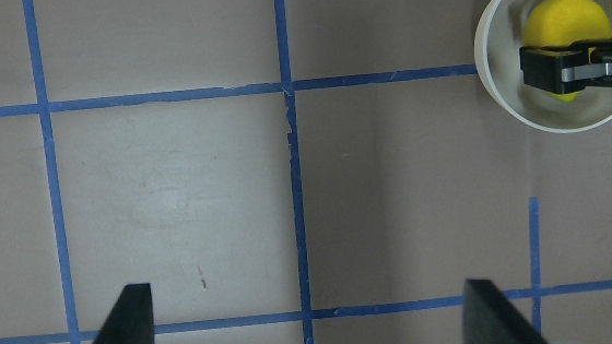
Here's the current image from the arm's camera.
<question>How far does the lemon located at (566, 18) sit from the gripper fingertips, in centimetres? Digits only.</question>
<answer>39.6</answer>
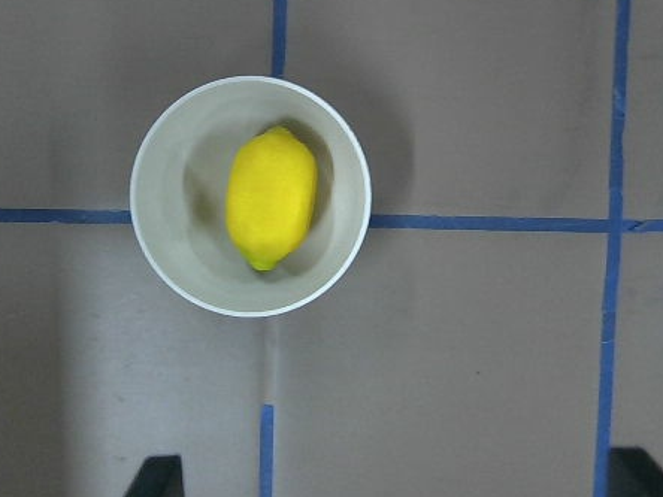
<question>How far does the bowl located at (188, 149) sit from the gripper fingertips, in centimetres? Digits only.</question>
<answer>34.5</answer>
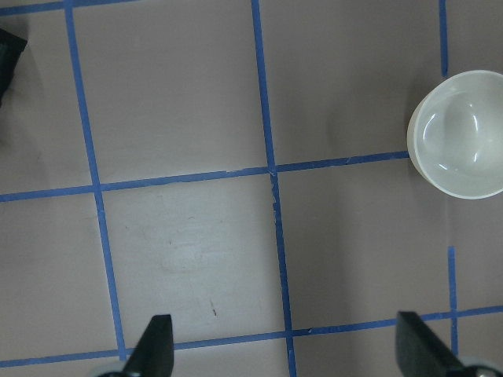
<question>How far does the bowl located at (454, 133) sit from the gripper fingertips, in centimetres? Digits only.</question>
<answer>44.2</answer>
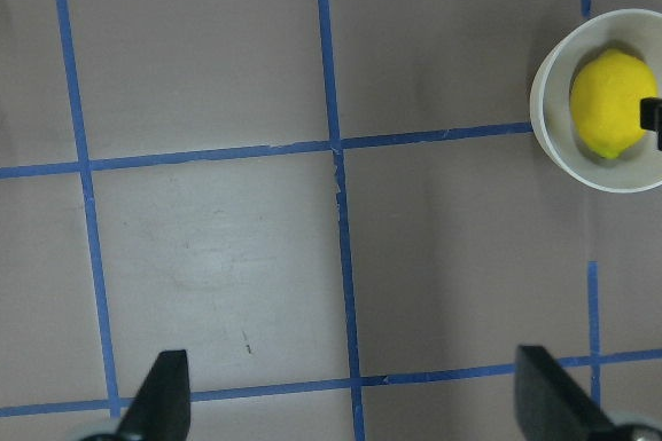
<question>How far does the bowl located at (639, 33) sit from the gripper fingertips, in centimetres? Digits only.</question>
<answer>43.6</answer>
